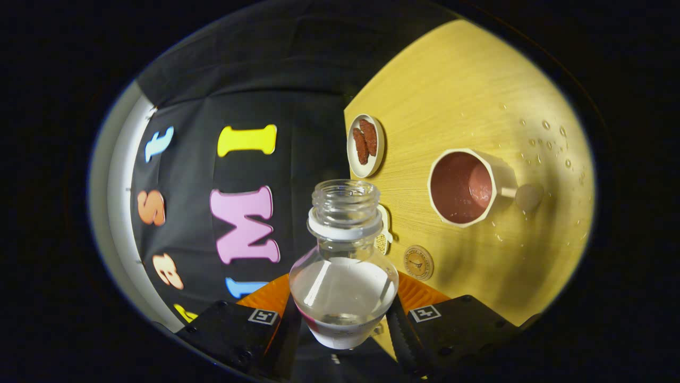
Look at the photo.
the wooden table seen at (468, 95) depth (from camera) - 6.3 inches
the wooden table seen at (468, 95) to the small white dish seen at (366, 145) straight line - 13.2 inches
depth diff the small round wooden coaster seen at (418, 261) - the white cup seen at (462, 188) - 5.6 inches
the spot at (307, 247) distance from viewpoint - 27.1 inches
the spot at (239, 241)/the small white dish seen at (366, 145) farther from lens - the spot at (239, 241)
